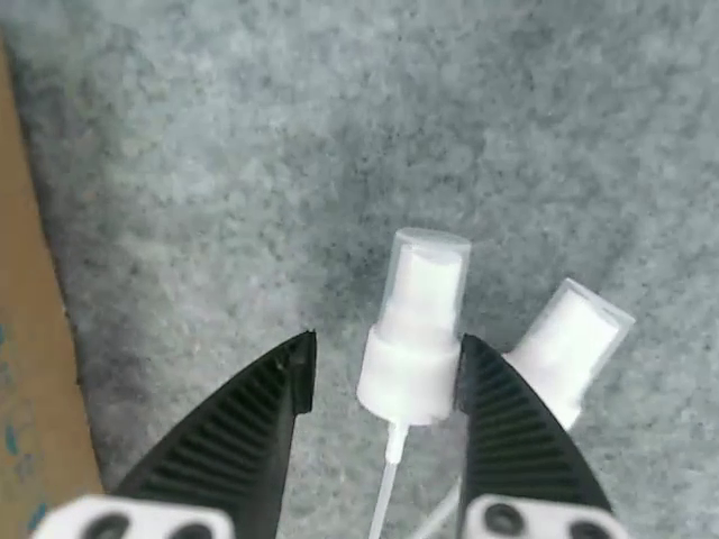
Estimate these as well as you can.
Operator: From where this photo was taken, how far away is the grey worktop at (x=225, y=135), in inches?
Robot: 4.6 inches
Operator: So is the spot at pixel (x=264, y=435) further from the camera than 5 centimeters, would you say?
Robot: yes
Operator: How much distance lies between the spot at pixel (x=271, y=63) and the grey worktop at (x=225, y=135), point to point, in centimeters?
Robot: 1.9 centimeters
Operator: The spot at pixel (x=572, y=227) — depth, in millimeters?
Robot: 121 millimeters
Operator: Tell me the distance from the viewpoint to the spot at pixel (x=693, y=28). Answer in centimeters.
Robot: 10.7 centimeters
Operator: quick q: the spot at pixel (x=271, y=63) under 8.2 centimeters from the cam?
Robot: no
